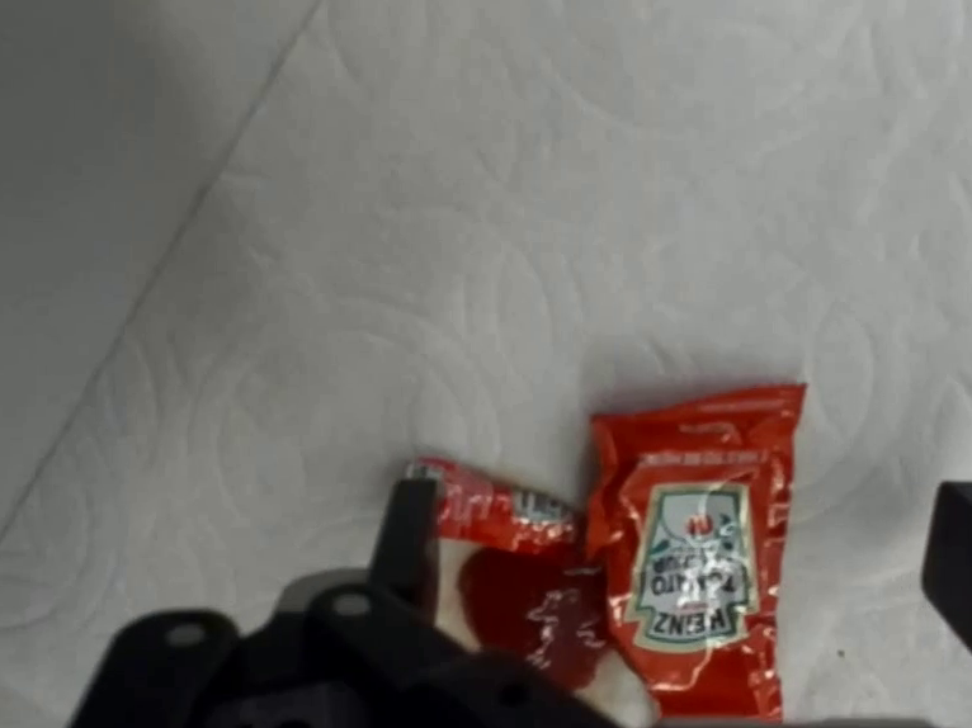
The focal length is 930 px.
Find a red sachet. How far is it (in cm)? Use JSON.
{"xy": [694, 485], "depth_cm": 16.8}
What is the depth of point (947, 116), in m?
0.155
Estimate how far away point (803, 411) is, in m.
0.168
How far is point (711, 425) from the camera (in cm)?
16.6
